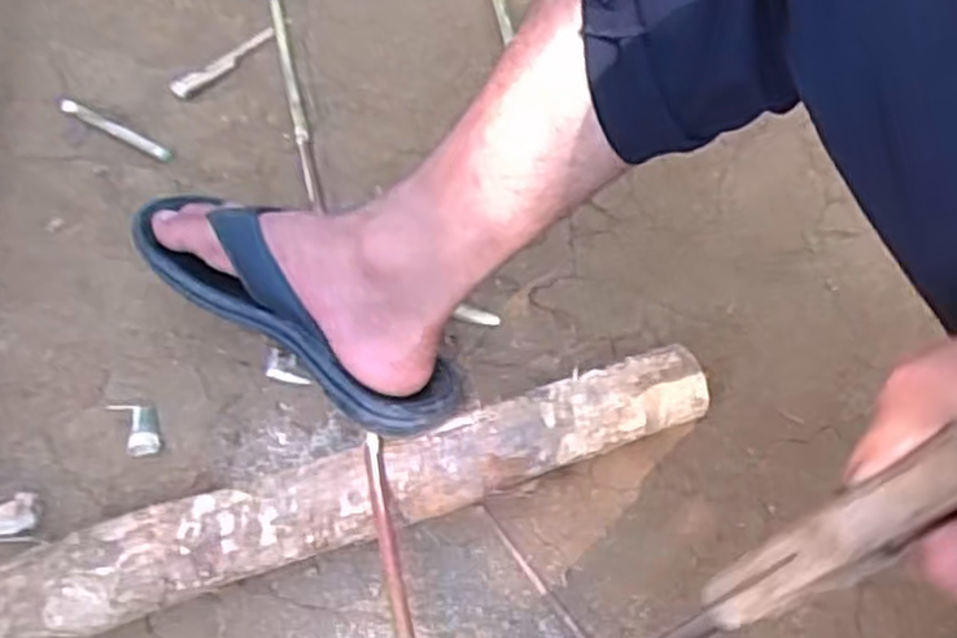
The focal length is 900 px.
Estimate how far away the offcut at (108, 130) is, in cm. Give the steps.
Edges: (60, 102), (171, 158)
Real span ≈ 11.0 cm
Span in the image = √((171 − 60)² + (158 − 102)²) = 124 px
Depth = focal length × real span ÷ span in the image = 900 × 11.0 ÷ 124 = 79.8 cm
